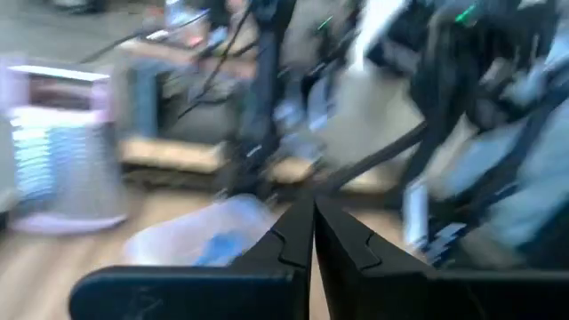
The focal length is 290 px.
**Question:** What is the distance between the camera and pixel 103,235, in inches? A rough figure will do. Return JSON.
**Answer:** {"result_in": 18}

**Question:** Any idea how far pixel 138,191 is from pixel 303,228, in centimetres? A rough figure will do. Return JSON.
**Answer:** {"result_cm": 57}

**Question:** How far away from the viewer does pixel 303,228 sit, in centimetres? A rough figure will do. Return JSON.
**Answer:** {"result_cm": 8}

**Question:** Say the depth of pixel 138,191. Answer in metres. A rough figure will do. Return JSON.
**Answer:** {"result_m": 0.56}

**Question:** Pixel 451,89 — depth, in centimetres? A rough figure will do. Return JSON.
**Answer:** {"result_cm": 31}

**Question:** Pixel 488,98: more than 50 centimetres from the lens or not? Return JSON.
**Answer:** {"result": false}

